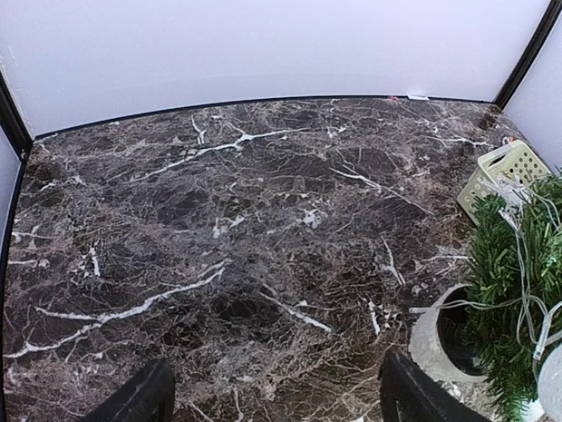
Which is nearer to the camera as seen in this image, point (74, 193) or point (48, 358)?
point (48, 358)

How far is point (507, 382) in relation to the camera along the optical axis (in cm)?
16.4

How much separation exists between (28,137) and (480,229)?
645mm

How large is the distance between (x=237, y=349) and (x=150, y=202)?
206mm

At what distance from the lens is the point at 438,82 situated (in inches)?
24.97

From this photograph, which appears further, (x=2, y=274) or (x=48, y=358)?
(x=2, y=274)

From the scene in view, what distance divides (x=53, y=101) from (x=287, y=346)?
1.657 ft

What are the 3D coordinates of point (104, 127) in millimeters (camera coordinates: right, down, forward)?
(-281, -133, 430)

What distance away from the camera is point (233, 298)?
1.028 ft

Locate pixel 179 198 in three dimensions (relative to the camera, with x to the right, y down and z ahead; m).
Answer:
(-0.127, -0.016, 0.375)

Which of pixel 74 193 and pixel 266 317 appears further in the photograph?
pixel 74 193

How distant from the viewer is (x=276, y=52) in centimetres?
47.3

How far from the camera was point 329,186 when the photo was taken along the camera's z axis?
16.60 inches

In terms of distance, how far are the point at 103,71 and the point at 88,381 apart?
0.43 m

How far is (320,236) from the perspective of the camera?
373 millimetres

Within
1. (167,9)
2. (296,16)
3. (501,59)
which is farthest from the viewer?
(501,59)

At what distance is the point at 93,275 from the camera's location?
0.30 m

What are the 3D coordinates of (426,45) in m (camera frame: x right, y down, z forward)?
(0.306, -0.343, 0.539)

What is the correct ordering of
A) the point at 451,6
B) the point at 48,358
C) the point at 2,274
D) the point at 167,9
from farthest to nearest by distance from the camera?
the point at 451,6
the point at 167,9
the point at 2,274
the point at 48,358

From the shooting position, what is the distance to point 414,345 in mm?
289

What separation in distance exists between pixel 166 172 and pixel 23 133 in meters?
0.30

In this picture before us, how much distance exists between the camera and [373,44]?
511 mm

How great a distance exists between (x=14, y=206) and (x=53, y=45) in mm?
242
